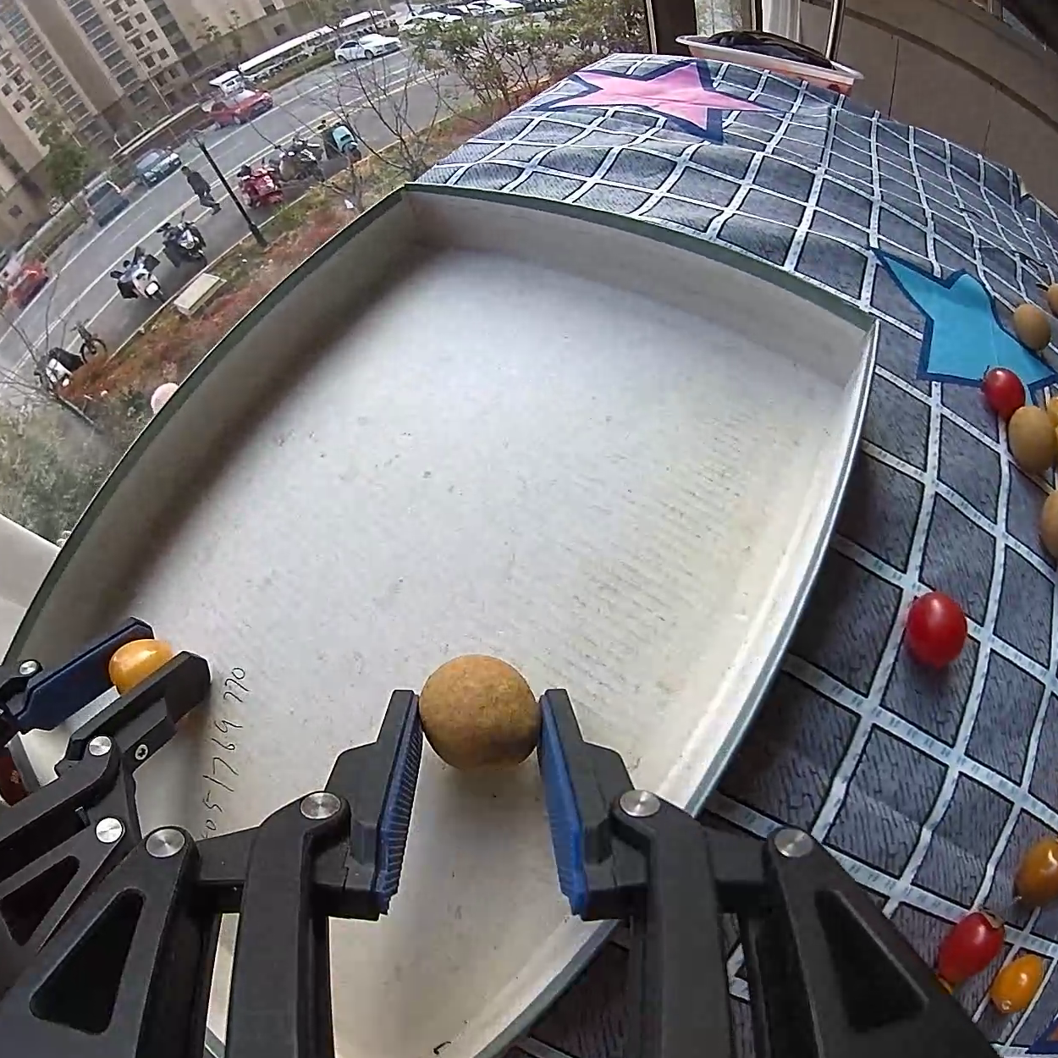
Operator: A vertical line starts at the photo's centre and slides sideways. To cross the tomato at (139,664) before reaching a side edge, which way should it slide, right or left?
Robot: Left
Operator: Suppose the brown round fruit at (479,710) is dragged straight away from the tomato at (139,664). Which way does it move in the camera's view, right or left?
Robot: Right
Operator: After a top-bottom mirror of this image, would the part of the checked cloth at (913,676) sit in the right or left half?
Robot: Right
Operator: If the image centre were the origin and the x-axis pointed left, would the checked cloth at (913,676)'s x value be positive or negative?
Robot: Negative
